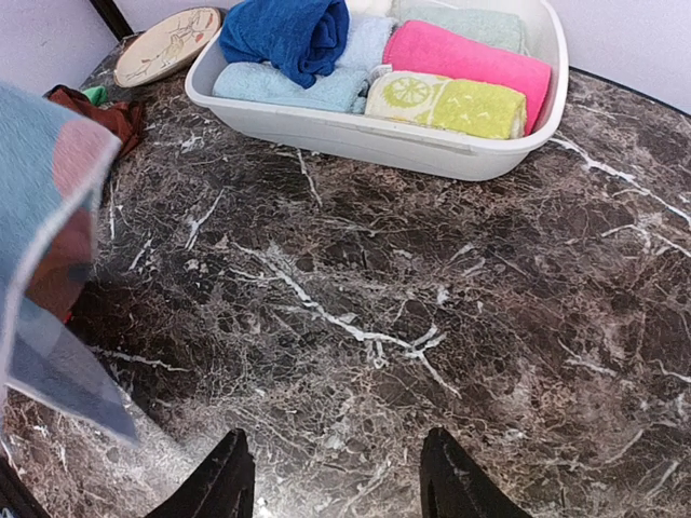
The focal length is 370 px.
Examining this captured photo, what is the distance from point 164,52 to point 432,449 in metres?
0.630

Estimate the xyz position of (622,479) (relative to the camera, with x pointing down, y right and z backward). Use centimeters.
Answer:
(16.9, 22.0, -18.9)

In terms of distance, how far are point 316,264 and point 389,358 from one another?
9.7 cm

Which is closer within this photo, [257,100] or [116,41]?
[257,100]

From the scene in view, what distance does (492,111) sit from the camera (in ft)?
0.801

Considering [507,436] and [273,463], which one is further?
[273,463]

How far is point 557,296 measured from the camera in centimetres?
25.7

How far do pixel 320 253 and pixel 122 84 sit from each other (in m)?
0.428

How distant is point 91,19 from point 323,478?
2.888ft

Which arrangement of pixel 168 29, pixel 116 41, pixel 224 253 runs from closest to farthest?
pixel 224 253 < pixel 168 29 < pixel 116 41

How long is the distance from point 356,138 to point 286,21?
0.418 ft

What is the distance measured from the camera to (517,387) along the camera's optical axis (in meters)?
0.238

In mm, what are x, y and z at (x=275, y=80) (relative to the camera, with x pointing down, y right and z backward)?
(-165, -54, -310)

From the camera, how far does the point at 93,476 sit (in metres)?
0.262

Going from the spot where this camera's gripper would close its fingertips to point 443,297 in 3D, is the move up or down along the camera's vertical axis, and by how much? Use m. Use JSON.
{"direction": "up", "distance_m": 0.023}

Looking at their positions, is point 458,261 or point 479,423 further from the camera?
point 458,261

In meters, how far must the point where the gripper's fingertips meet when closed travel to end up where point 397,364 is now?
0.177

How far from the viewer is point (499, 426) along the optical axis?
0.755 ft

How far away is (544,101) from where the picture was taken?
27.0 cm

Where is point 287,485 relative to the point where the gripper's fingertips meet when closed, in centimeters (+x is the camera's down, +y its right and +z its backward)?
(11.6, -3.6, -14.7)

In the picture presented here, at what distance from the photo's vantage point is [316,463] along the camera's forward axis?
9.61 inches

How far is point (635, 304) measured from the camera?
238 millimetres

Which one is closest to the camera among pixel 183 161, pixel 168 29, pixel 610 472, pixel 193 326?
pixel 610 472

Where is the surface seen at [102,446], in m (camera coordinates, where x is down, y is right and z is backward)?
(0.177, -0.222, -0.273)

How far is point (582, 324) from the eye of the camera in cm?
24.4

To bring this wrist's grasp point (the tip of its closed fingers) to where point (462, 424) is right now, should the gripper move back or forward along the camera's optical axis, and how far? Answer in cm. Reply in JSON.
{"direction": "forward", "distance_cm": 14.3}

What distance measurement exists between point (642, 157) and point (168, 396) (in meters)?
0.519
